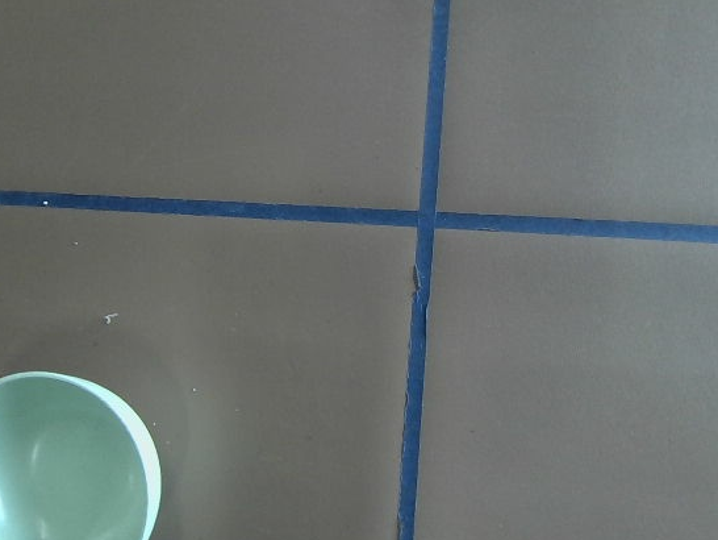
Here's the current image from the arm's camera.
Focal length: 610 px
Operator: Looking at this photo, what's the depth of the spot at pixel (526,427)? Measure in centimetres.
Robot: It's roughly 36 cm from the lens.
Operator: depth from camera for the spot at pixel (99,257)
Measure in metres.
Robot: 0.39 m, roughly.
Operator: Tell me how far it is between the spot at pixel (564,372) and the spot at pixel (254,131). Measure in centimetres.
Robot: About 24 cm apart.
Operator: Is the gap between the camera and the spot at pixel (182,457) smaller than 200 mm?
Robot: No.
